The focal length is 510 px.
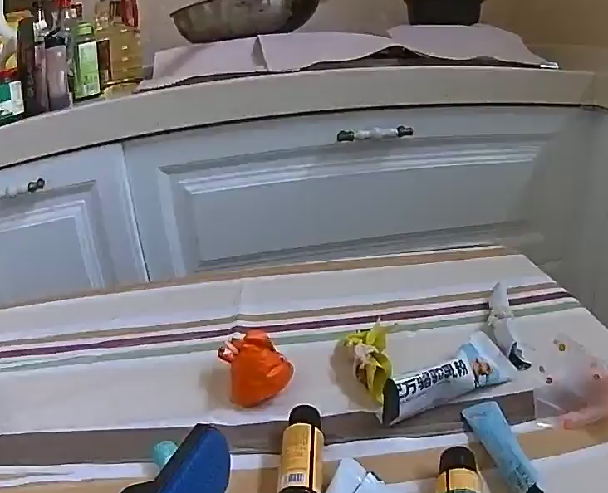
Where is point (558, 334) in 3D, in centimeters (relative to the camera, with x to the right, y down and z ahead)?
(19.6, 6.7, 35.5)

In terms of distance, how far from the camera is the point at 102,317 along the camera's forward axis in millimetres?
468

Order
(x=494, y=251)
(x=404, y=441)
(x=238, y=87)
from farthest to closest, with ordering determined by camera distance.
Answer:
(x=238, y=87) → (x=494, y=251) → (x=404, y=441)

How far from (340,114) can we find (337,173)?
94 mm

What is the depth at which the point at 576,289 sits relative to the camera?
3.060 ft

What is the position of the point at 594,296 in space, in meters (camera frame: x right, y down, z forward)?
(0.560, 0.094, 0.871)

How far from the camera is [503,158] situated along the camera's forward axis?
82.4 cm

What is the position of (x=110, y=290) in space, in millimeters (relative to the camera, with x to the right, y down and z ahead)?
(-213, 43, 523)

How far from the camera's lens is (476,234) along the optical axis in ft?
2.868

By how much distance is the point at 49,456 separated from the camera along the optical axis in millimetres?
293

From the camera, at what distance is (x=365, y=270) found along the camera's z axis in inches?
19.85

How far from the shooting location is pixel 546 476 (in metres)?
0.230

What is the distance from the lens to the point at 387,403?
0.922ft

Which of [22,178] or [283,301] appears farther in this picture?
[22,178]

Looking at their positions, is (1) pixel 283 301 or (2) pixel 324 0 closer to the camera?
(1) pixel 283 301

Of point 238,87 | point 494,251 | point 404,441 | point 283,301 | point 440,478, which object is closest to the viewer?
point 440,478

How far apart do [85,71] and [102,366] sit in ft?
2.418

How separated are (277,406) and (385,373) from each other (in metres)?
0.075

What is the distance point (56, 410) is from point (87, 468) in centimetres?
7.8

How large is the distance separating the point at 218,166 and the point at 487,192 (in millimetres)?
457

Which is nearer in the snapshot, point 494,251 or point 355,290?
point 355,290

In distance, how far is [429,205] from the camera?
84.4 centimetres

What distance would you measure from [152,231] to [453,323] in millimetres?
565
